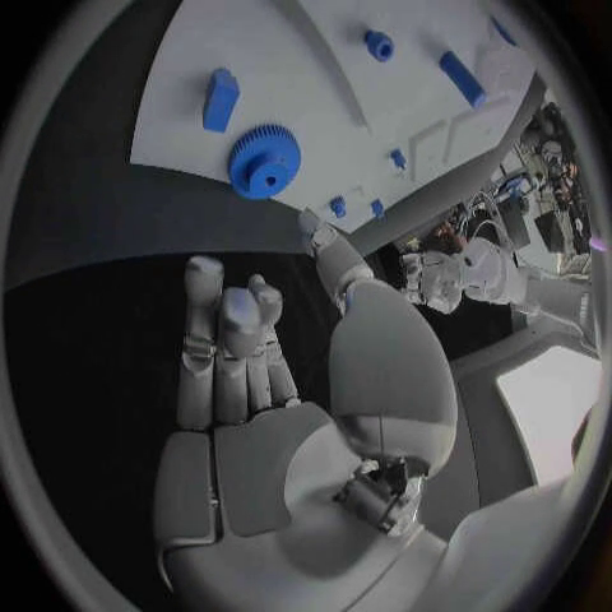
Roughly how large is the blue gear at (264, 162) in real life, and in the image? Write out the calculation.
Actual span ≈ 5.0 cm
Endpoints: (264, 125), (264, 198)
Span in pixels = 198 − 125 = 73 px
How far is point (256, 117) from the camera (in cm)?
9.1
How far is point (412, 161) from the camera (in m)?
0.180
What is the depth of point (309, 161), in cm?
14.9
